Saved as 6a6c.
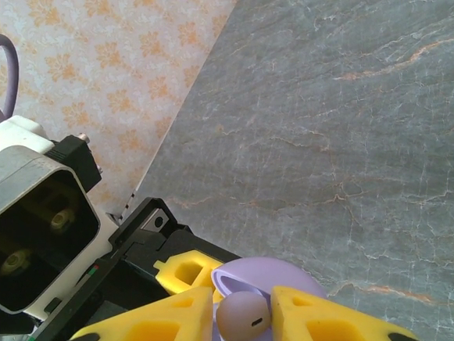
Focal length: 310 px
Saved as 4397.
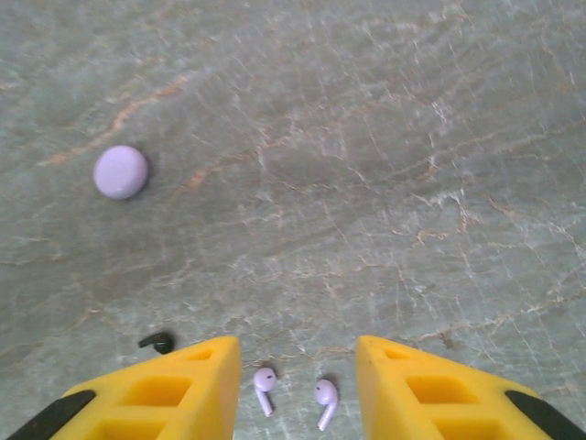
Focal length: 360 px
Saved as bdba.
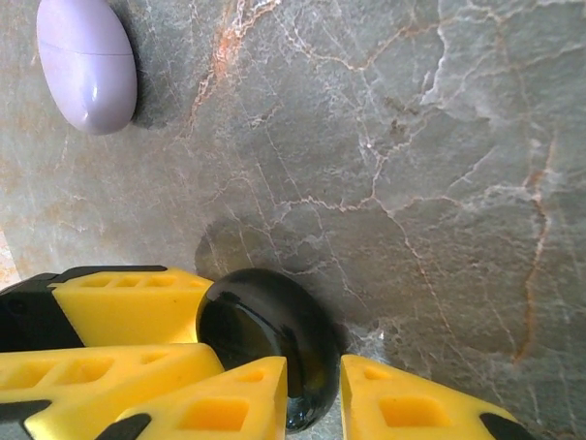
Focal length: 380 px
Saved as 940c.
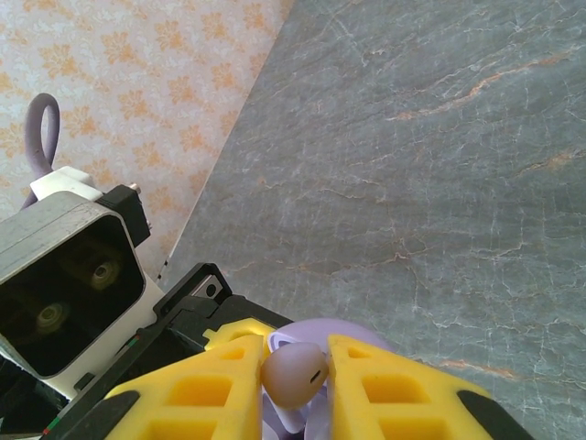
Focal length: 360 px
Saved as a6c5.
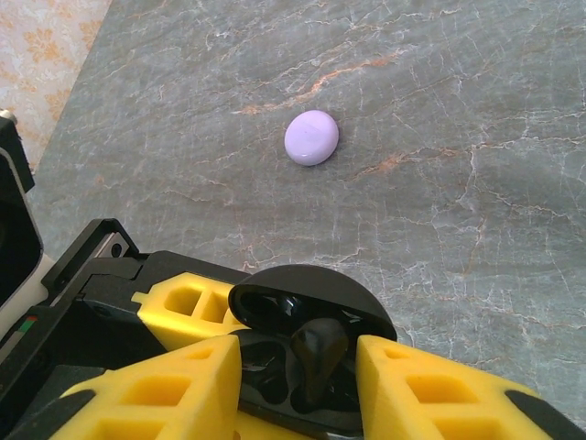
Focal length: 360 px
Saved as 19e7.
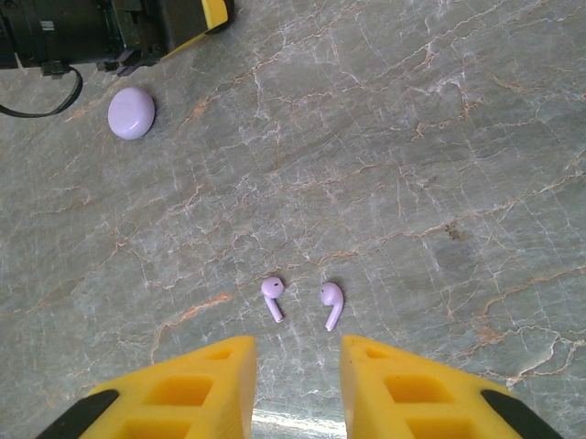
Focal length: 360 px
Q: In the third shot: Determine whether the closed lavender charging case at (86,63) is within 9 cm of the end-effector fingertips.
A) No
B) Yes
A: A
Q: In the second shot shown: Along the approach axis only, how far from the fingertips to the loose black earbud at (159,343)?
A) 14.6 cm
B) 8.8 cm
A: A
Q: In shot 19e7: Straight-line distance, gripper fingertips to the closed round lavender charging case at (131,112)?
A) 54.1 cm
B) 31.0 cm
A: B
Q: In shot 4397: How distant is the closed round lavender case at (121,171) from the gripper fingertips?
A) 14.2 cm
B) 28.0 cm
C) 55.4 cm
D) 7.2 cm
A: B
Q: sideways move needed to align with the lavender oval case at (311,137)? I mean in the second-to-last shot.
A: 1.2 cm to the right
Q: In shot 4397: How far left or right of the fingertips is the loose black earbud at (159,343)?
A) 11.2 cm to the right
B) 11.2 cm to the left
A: B
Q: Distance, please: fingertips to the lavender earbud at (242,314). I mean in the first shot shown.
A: 0.7 cm
